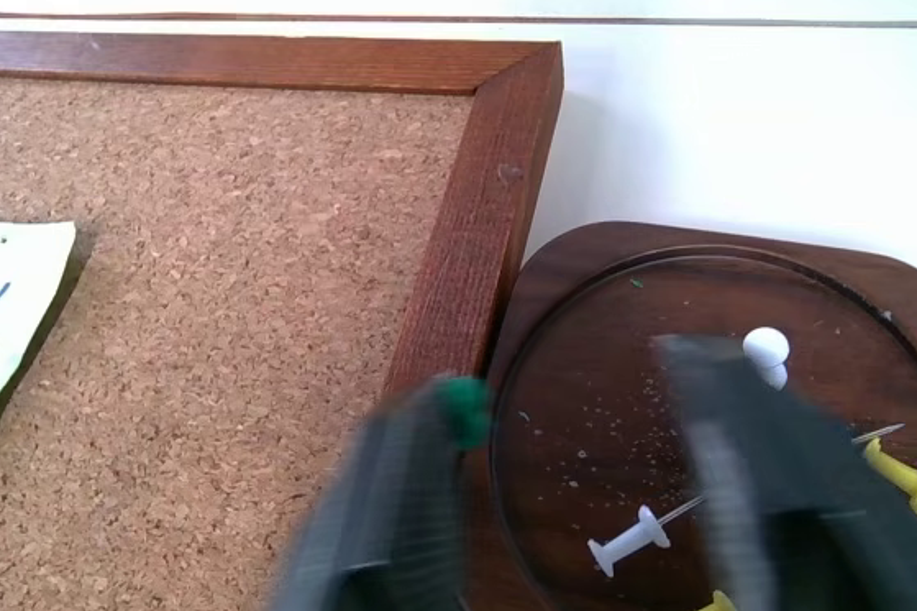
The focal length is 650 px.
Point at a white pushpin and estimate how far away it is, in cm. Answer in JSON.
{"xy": [632, 542], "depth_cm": 11.6}
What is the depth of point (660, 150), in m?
0.155
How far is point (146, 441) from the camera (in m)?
0.131
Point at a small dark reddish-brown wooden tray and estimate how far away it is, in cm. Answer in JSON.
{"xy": [909, 312], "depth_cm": 12.6}
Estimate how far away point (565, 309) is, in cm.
13.2
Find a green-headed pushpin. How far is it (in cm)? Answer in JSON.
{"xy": [461, 409], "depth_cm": 11.9}
